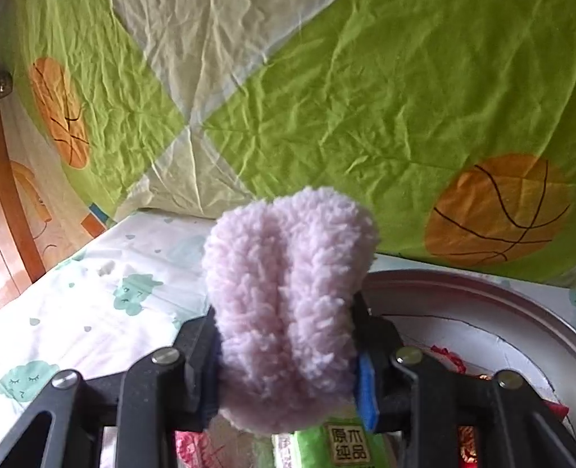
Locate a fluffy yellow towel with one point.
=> There isn't a fluffy yellow towel in this view.
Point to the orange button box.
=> I'd need a view that shows the orange button box, and this one doesn't.
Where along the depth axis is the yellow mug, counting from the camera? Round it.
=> I don't see any yellow mug in this image.
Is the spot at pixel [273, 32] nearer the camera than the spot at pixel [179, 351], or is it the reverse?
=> The spot at pixel [179, 351]
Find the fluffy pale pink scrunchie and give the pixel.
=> [289, 304]
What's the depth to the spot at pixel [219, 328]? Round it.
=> Roughly 0.09 m
